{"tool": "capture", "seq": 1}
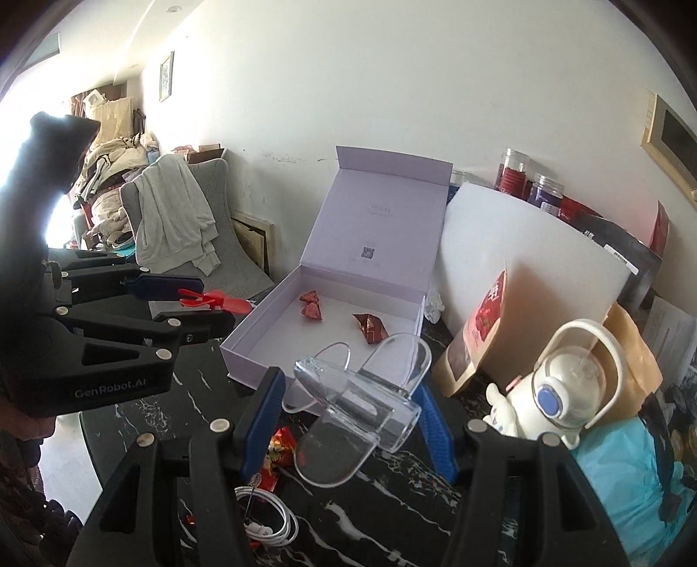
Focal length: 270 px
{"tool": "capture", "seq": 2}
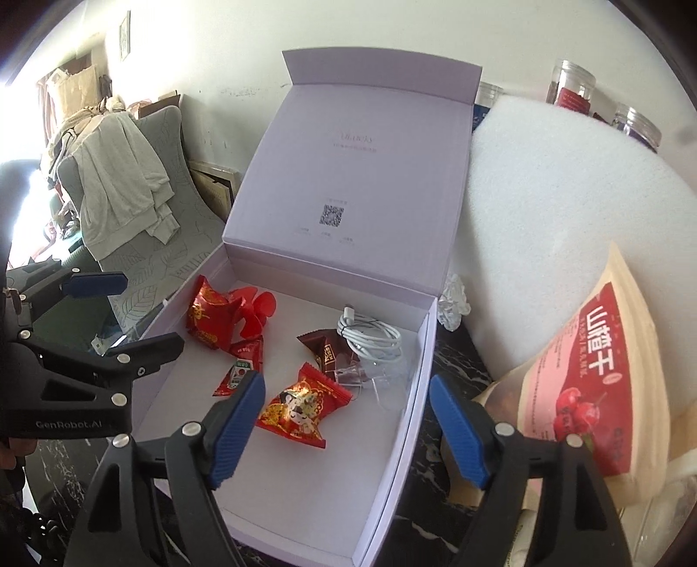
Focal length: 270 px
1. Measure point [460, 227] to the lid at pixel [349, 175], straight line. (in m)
0.116 m
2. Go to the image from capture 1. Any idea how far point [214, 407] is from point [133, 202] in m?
0.819 m
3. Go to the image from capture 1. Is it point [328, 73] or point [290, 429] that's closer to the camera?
point [290, 429]
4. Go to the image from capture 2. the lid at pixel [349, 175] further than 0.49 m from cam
no
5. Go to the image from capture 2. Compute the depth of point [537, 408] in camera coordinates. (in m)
0.106 m
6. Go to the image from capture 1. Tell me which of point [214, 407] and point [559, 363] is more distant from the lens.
point [214, 407]
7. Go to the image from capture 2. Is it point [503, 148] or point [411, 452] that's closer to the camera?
point [411, 452]
